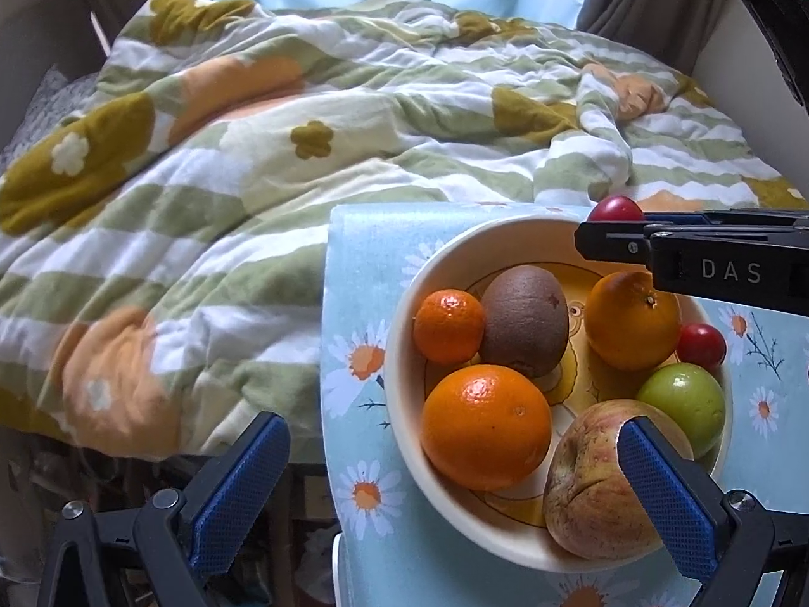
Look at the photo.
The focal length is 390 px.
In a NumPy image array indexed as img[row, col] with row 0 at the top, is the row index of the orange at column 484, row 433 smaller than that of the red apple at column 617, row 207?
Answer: no
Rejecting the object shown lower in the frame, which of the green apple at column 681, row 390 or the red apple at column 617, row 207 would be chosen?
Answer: the red apple
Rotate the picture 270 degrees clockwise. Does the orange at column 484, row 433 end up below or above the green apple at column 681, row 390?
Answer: below
